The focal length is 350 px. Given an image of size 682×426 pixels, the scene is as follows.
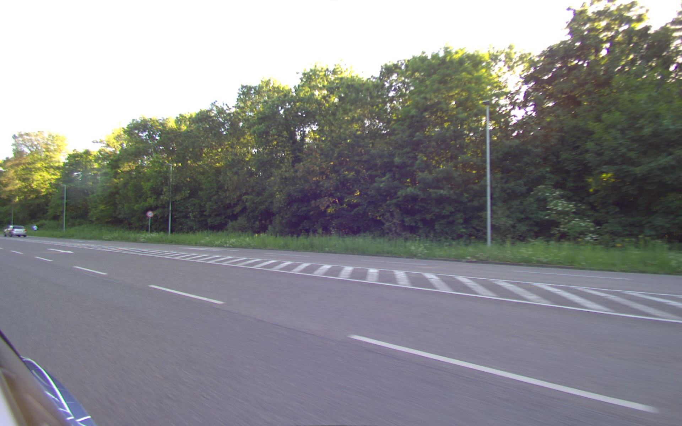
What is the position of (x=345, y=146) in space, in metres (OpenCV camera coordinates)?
(0.81, -5.16, 28.57)

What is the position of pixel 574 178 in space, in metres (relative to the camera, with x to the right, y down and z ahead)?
(14.55, -1.97, 21.56)

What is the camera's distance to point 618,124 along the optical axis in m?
18.4

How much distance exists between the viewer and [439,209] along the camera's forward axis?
2253 cm

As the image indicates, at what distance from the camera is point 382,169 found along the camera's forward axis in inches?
1010

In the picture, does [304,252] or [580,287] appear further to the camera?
[304,252]

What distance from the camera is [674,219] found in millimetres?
17115

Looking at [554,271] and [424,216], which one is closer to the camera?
[554,271]

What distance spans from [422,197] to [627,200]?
11.5 metres

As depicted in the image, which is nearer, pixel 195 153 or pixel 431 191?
pixel 431 191

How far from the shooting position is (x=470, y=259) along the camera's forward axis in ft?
51.9

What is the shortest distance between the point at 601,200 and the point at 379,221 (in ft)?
45.4

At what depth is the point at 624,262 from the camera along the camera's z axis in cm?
1316

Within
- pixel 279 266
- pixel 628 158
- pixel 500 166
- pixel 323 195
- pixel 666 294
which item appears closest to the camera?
pixel 666 294

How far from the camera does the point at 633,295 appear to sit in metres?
7.04

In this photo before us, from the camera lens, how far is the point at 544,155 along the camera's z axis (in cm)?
2241

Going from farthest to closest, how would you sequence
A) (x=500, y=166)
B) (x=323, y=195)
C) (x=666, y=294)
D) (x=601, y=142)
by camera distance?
(x=323, y=195), (x=500, y=166), (x=601, y=142), (x=666, y=294)

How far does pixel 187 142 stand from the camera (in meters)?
42.2

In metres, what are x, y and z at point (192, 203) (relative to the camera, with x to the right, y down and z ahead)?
(-17.05, -0.96, 42.14)

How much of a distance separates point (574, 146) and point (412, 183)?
34.7ft

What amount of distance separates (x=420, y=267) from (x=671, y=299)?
723cm

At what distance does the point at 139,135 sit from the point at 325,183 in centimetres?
3278

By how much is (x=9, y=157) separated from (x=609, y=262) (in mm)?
104289
